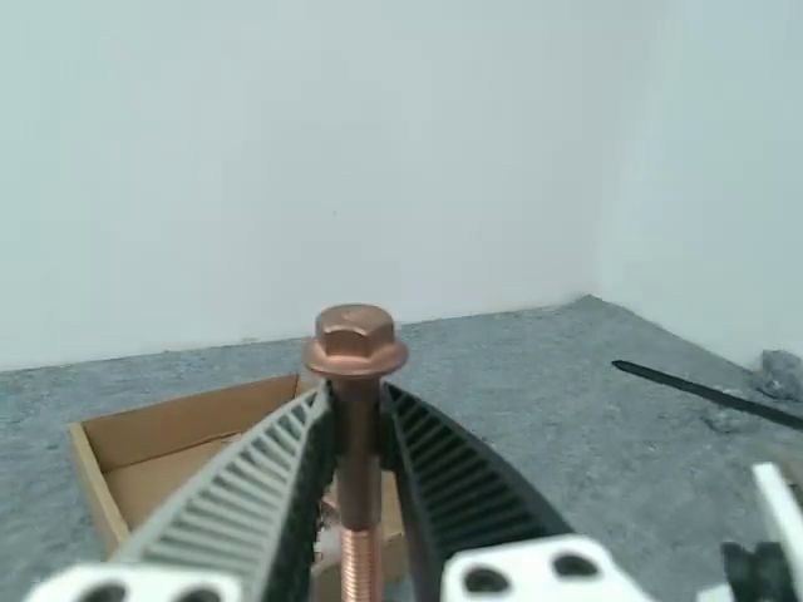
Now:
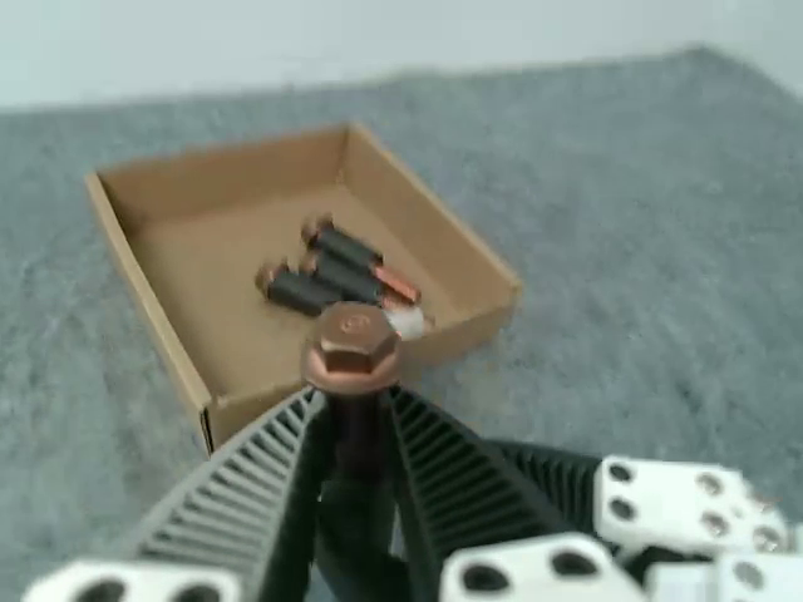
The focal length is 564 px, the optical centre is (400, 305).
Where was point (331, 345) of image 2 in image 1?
moved
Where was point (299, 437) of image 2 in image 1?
on the gripper
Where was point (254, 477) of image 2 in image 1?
on the gripper
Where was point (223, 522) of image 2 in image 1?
on the gripper
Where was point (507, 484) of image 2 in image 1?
on the gripper
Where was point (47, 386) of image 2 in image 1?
out of view
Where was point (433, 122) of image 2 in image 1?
hidden
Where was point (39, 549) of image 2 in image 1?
out of view
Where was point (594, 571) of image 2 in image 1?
on the gripper
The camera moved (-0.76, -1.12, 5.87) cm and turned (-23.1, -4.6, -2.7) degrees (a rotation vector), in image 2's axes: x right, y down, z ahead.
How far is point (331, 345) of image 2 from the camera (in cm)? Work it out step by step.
Match in image 1: it moved, so can't triangulate
Depth by eye: about 11.2 cm
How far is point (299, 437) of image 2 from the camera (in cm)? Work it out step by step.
Match in image 1: it moves with the camera, so can't triangulate
Depth by eye: about 10.3 cm
